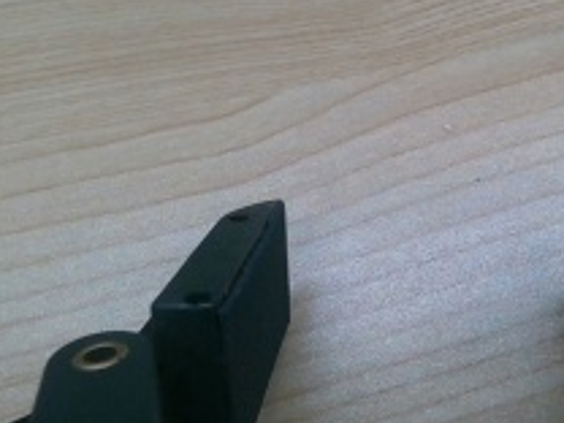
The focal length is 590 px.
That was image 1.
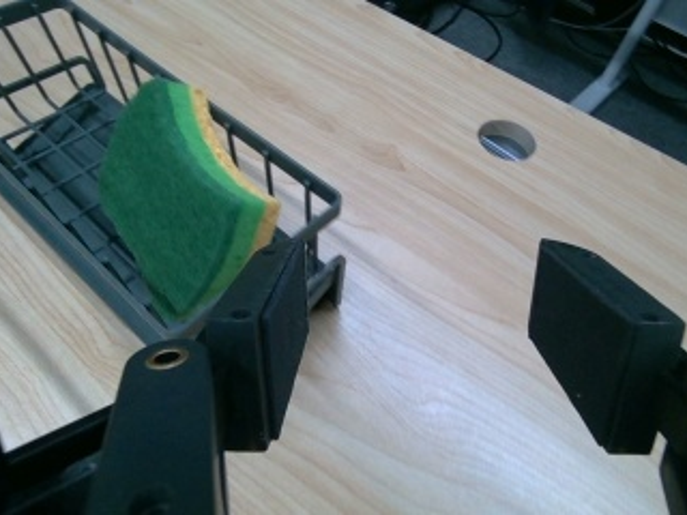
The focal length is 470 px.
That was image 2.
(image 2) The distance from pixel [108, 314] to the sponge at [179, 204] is 12 centimetres.
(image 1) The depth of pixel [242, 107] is 14 centimetres.
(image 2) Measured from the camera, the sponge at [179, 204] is 20 centimetres away.
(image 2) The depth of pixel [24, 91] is 38 centimetres.
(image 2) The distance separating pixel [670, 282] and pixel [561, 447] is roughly 16 centimetres.
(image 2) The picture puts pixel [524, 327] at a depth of 29 centimetres.
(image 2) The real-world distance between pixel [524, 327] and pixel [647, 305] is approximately 23 centimetres.
